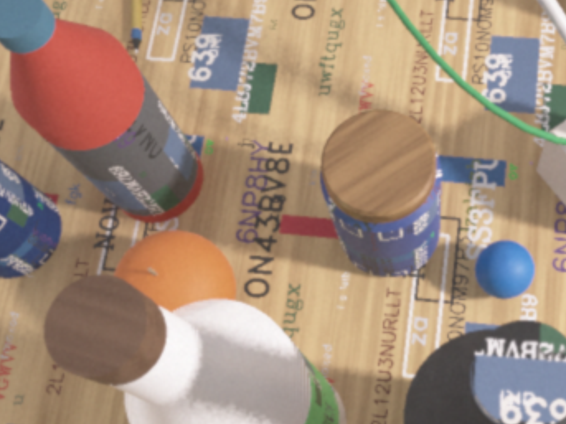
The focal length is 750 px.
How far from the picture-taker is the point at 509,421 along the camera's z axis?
0.189 m

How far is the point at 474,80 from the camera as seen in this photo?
1.848 feet

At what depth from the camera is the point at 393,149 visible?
1.397ft

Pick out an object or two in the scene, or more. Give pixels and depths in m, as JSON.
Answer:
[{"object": "jar", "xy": [383, 192], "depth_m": 0.418}, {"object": "bottle", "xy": [94, 108], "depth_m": 0.437}]

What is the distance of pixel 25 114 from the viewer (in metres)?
0.446

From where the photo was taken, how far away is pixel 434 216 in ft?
1.494

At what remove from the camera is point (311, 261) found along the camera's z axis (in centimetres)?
53.5
